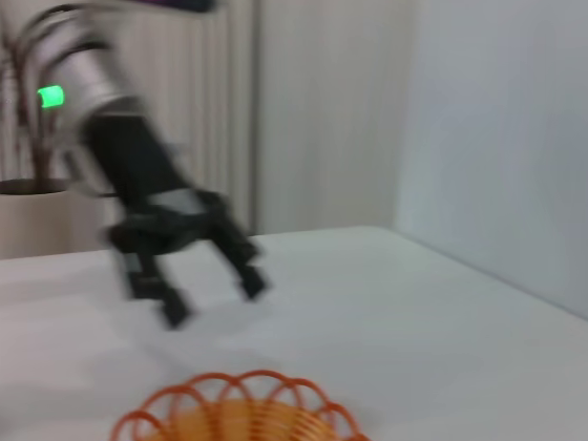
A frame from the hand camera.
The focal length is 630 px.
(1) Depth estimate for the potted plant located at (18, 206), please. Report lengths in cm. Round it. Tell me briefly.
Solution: 212 centimetres from the camera.
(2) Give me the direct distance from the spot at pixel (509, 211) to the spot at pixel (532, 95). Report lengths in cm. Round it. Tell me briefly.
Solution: ~12 centimetres
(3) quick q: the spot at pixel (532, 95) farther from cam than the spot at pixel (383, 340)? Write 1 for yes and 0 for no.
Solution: 1
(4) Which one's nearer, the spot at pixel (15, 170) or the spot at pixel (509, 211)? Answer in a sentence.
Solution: The spot at pixel (509, 211) is nearer the lens.
